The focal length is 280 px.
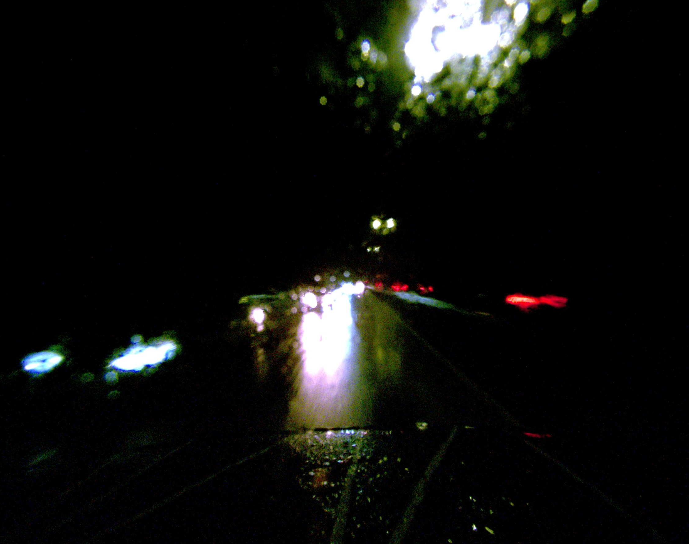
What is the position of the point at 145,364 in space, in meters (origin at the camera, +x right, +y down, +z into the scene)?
(-2.68, 1.25, 3.91)

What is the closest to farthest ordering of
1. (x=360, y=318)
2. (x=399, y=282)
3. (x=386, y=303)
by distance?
(x=360, y=318) < (x=386, y=303) < (x=399, y=282)

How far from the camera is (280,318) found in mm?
14786

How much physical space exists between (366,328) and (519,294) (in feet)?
19.9

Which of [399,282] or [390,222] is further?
[399,282]

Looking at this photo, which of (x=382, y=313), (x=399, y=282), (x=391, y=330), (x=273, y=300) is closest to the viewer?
(x=391, y=330)

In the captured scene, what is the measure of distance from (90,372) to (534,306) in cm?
1110

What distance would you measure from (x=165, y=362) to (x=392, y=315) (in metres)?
11.1

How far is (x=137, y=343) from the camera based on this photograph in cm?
439

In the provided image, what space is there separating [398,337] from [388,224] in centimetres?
3326

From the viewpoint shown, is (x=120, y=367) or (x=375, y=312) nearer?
(x=120, y=367)

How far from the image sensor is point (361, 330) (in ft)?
32.8

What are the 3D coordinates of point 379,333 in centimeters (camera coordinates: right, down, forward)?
(116, 203, 916)

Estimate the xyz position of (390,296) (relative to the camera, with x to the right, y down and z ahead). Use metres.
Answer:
(4.74, 2.46, 28.19)

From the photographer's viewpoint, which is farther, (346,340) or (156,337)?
(346,340)

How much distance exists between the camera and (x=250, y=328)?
23.0 ft

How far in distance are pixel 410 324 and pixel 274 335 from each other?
5.09 meters

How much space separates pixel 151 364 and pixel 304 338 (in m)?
5.16

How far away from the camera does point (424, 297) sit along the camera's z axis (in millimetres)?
14424

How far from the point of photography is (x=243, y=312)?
7.04 m

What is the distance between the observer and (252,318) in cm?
735

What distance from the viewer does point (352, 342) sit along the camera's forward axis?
26.0ft

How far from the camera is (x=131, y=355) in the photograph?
13.1 feet
